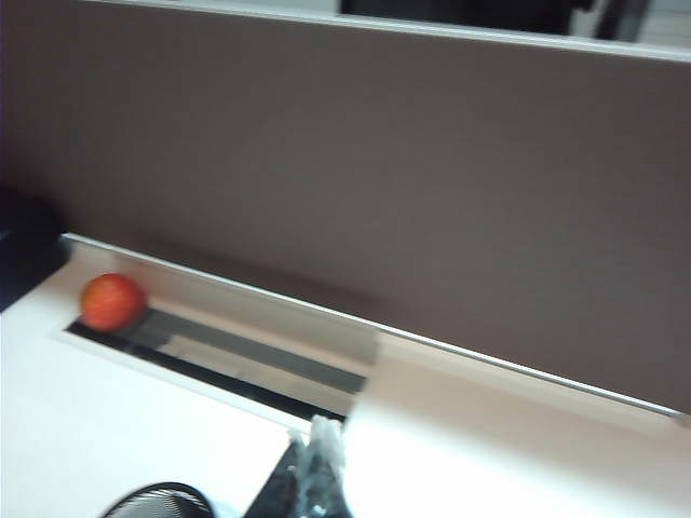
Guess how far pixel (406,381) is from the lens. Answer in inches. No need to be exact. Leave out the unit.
22
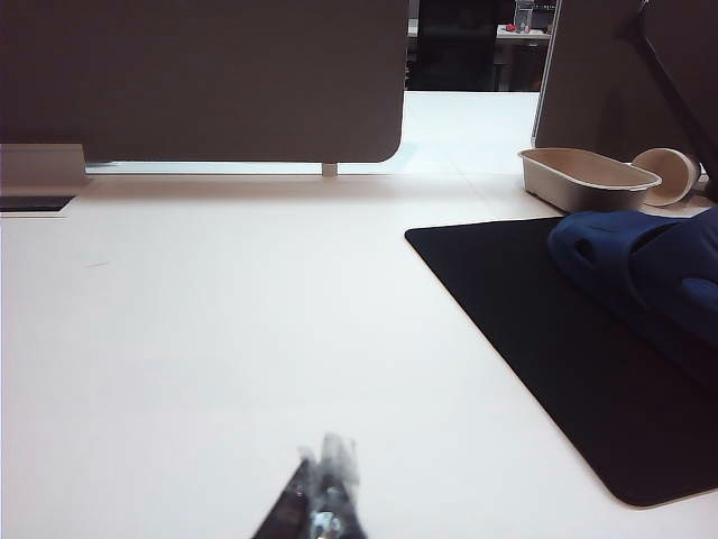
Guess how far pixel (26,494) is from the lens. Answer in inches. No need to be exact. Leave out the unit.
10
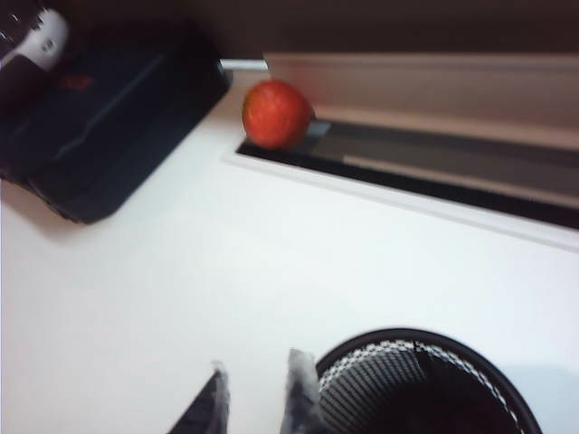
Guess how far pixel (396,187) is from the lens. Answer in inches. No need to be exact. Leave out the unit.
14
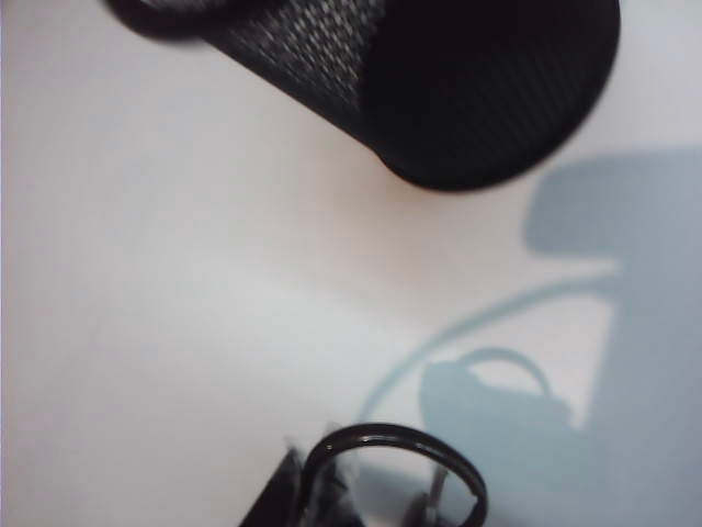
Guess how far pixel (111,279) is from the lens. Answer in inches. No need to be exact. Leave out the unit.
10
